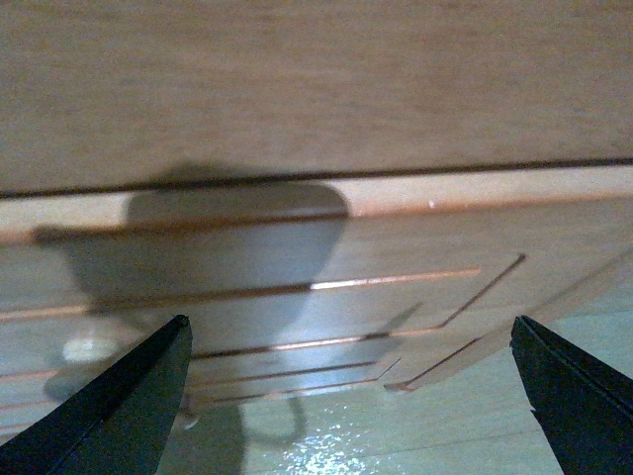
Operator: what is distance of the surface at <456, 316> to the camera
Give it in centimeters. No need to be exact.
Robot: Approximately 16 cm.
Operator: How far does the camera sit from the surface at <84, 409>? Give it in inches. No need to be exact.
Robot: 3 in.
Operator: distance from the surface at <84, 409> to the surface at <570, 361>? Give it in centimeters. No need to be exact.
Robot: Straight line: 9 cm.
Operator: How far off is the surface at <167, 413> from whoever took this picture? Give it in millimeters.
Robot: Around 88 mm.
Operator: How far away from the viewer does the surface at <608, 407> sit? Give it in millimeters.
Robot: Approximately 71 mm.
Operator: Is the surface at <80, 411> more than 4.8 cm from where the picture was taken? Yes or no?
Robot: yes
